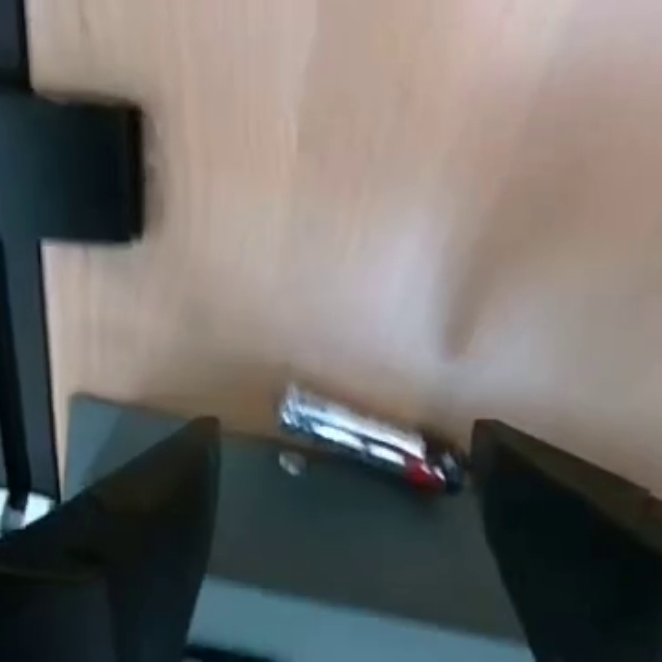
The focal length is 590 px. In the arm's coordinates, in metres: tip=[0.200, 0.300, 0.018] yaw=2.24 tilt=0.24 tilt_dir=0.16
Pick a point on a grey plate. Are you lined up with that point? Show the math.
Grey plate: pixel (309, 570)
Spot straight below the gripper: (354, 389)
Error right in the image ≈ -0.006 m
Error up in the image ≈ -0.025 m
Image right, in the arm's axes = (cos(yaw), sin(yaw)) = (cos(2.24), sin(2.24)) = (-0.620, 0.784)
Image up, in the arm's axes = (-sin(yaw), cos(yaw)) = (-0.784, -0.620)
Move = error right * image right + error up * image up = -0.006 * (-0.620, 0.784) + (-0.025) * (-0.784, -0.620) = (0.023, 0.011) m
Target = tip + move = (0.200, 0.300) + (0.023, 0.011) = (0.223, 0.311) m
Distance to move = sqrt(0.023^2 + 0.011^2) = 0.025 m
Lined up (within 0.02 m)? 0.025 >= 0.02, so no
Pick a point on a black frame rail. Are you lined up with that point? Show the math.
Black frame rail: pixel (6, 276)
Spot straight below the gripper: (354, 389)
Error right in the image ≈ -0.067 m
Error up in the image ≈ 0.023 m
Image right, in the arm's axes = (cos(yaw), sin(yaw)) = (cos(2.24), sin(2.24)) = (-0.620, 0.784)
Image up, in the arm's axes = (-sin(yaw), cos(yaw)) = (-0.784, -0.620)
Move = error right * image right + error up * image up = -0.067 * (-0.620, 0.784) + 0.023 * (-0.784, -0.620) = (0.024, -0.067) m
Target = tip + move = (0.200, 0.300) + (0.024, -0.067) = (0.224, 0.233) m
Distance to move = sqrt(0.024^2 + (-0.067)^2) = 0.071 m
Lined up (within 0.02 m)? 0.071 >= 0.02, so no
